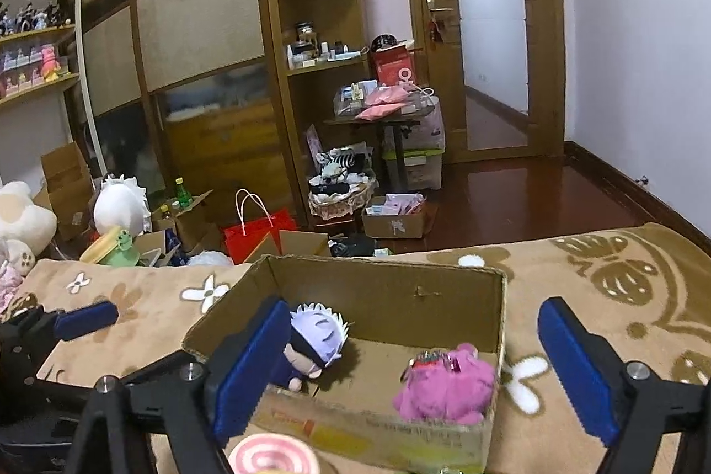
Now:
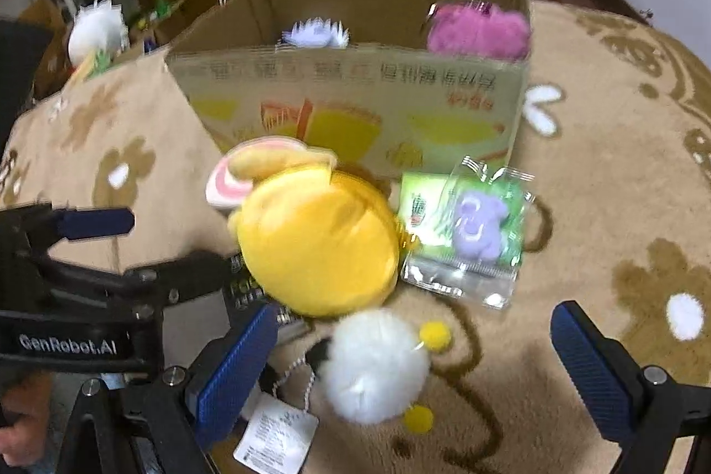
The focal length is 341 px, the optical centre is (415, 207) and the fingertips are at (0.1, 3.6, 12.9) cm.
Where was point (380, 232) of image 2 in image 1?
out of view
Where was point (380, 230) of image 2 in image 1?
out of view
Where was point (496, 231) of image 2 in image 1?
out of view
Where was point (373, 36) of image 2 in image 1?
[368, 330]
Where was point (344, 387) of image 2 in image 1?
out of view
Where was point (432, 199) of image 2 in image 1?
out of view
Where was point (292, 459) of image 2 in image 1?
out of view
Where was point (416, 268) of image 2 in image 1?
out of view
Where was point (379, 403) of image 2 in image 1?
out of view
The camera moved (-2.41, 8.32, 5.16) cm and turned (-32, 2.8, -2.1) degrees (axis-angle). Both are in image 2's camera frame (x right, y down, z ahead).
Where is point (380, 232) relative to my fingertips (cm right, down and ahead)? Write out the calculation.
Match in image 1: out of view, so can't triangulate
Depth ≈ 16.6 cm
Right of the camera = (x - centre x) × depth / focal length = (380 - 415) × 16.6 / 341 = -1.7 cm
Down from the camera = (y - centre y) × depth / focal length = (232 - 207) × 16.6 / 341 = 1.2 cm
Offset = (right, down, depth) - fingertips = (-1.7, 1.2, 16.6) - (0.1, 3.6, 12.9) = (-1.8, -2.4, 3.7) cm
Between the fingers? no
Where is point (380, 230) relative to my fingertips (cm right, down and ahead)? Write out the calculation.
Match in image 1: out of view, so can't triangulate
Depth ≈ 16.6 cm
Right of the camera = (x - centre x) × depth / focal length = (380 - 415) × 16.6 / 341 = -1.7 cm
Down from the camera = (y - centre y) × depth / focal length = (230 - 207) × 16.6 / 341 = 1.1 cm
Offset = (right, down, depth) - fingertips = (-1.7, 1.1, 16.6) - (0.1, 3.6, 12.9) = (-1.8, -2.5, 3.7) cm
Between the fingers? no
